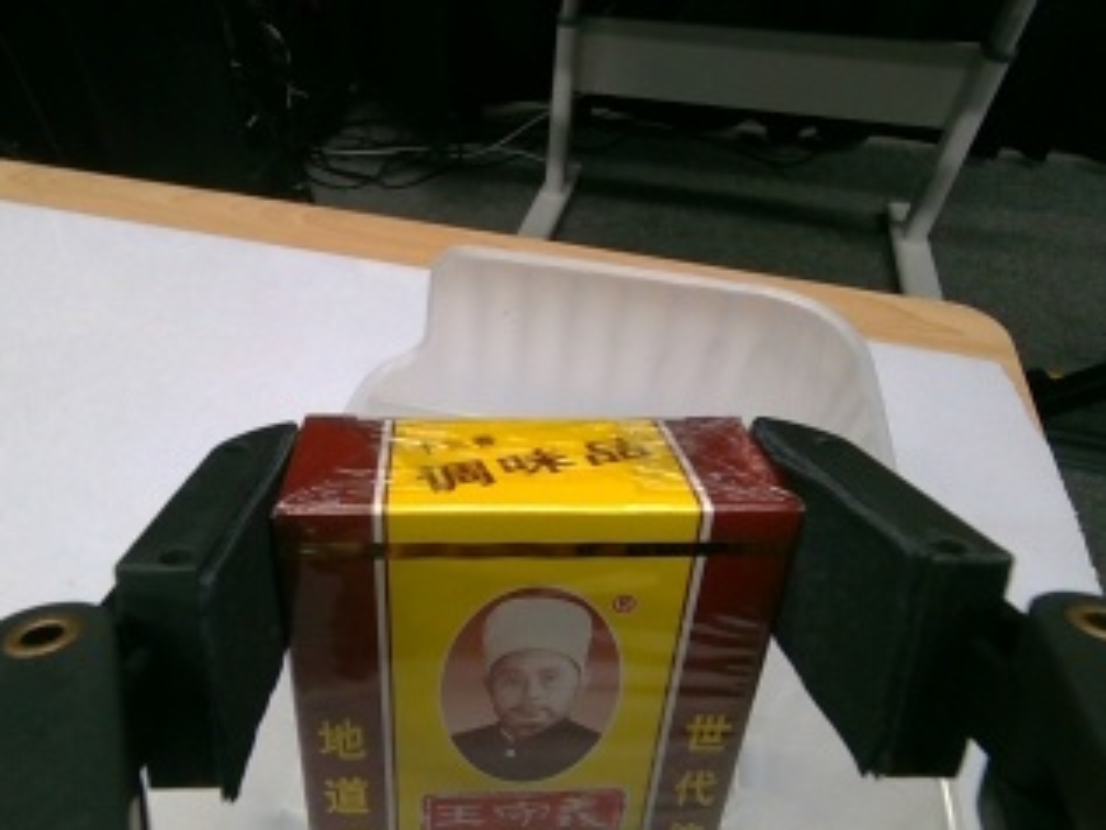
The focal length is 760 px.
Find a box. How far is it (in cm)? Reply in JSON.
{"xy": [537, 562], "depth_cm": 8.2}
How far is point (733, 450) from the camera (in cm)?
9.1
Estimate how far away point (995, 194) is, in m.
1.818
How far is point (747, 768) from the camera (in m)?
0.217
